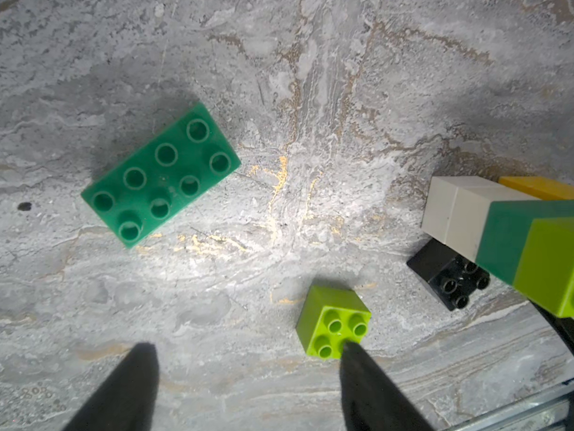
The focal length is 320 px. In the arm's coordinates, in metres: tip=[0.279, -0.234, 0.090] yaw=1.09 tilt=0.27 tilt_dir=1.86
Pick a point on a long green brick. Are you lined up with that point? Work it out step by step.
Long green brick: at (161, 174)
Where the gripper would land: (220, 241)
Error right in the image ≈ -0.026 m
Error up in the image ≈ 0.042 m
Image right, in the arm's axes = (cos(yaw), sin(yaw)) = (cos(1.09), sin(1.09)) = (0.462, 0.887)
Image up, in the arm's axes = (-sin(yaw), cos(yaw)) = (-0.887, 0.462)
Move = error right × image right + error up × image up = -0.026 × (0.462, 0.887) + 0.042 × (-0.887, 0.462) = (-0.049, -0.004) m
Goal = tip + move = (0.279, -0.234) + (-0.049, -0.004) = (0.230, -0.238) m
Distance to move = √((-0.049)² + (-0.004)²) = 0.049 m
Lined up (within 0.02 m)? 0.049 ≥ 0.02, so no
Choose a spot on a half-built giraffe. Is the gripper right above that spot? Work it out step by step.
Half-built giraffe: at (508, 233)
Where the gripper would land: (220, 241)
Error right in the image ≈ 0.125 m
Error up in the image ≈ 0.016 m
Image right, in the arm's axes = (cos(yaw), sin(yaw)) = (cos(1.09), sin(1.09)) = (0.462, 0.887)
Image up, in the arm's axes = (-sin(yaw), cos(yaw)) = (-0.887, 0.462)
Move = error right × image right + error up × image up = 0.125 × (0.462, 0.887) + 0.016 × (-0.887, 0.462) = (0.044, 0.118) m
Goal = tip + move = (0.279, -0.234) + (0.044, 0.118) = (0.323, -0.116) m
Distance to move = √(0.044² + 0.118²) = 0.126 m
Lined up (within 0.02 m)? 0.126 ≥ 0.02, so no
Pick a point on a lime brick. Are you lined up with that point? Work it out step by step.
Lime brick: at (335, 321)
Where the gripper would land: (220, 241)
Error right in the image ≈ 0.059 m
Error up in the image ≈ -0.040 m
Image right, in the arm's axes = (cos(yaw), sin(yaw)) = (cos(1.09), sin(1.09)) = (0.462, 0.887)
Image up, in the arm's axes = (-sin(yaw), cos(yaw)) = (-0.887, 0.462)
Move = error right × image right + error up × image up = 0.059 × (0.462, 0.887) + (-0.040) × (-0.887, 0.462) = (0.063, 0.034) m
Goal = tip + move = (0.279, -0.234) + (0.063, 0.034) = (0.342, -0.200) m
Distance to move = √(0.063² + 0.034²) = 0.072 m
Lined up (within 0.02 m)? 0.072 ≥ 0.02, so no
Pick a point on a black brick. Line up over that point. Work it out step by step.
Black brick: at (449, 275)
Where the gripper would land: (220, 241)
Error right in the image ≈ 0.131 m
Error up in the image ≈ -0.023 m
Image right, in the arm's axes = (cos(yaw), sin(yaw)) = (cos(1.09), sin(1.09)) = (0.462, 0.887)
Image up, in the arm's axes = (-sin(yaw), cos(yaw)) = (-0.887, 0.462)
Move = error right × image right + error up × image up = 0.131 × (0.462, 0.887) + (-0.023) × (-0.887, 0.462) = (0.081, 0.106) m
Goal = tip + move = (0.279, -0.234) + (0.081, 0.106) = (0.360, -0.128) m
Distance to move = √(0.081² + 0.106²) = 0.133 m
Lined up before moving (within 0.02 m)? 0.133 ≥ 0.02, so no
